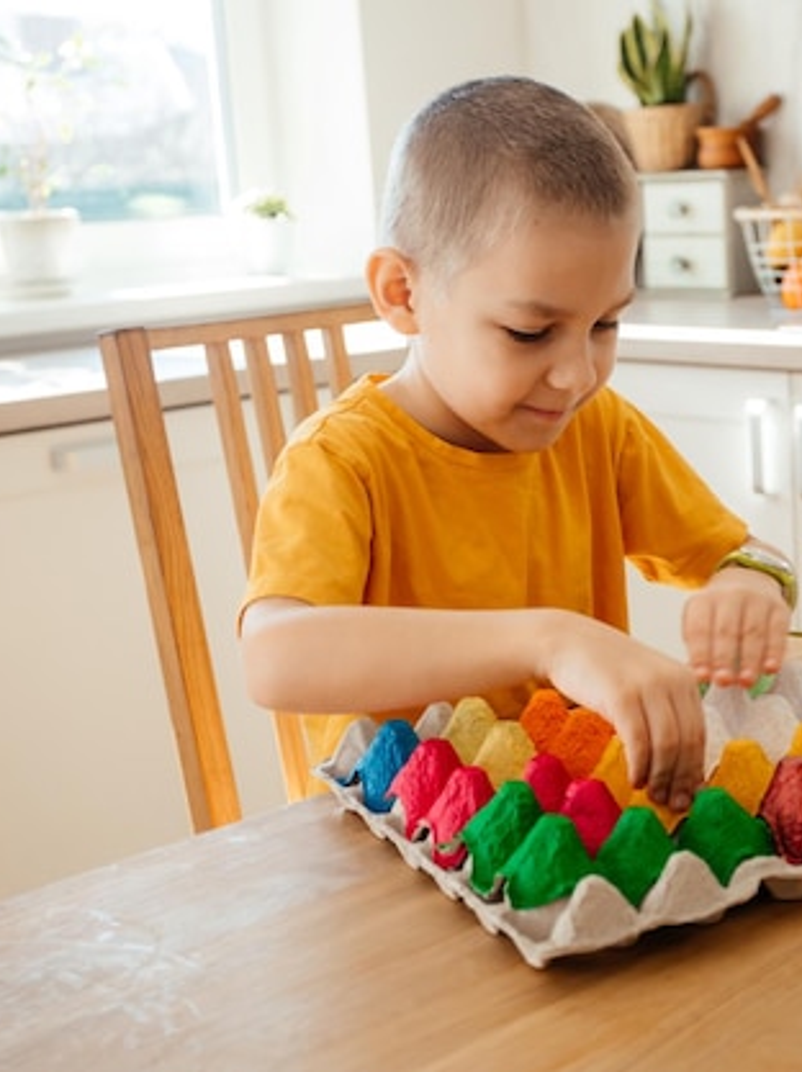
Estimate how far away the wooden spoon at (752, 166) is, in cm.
277.0
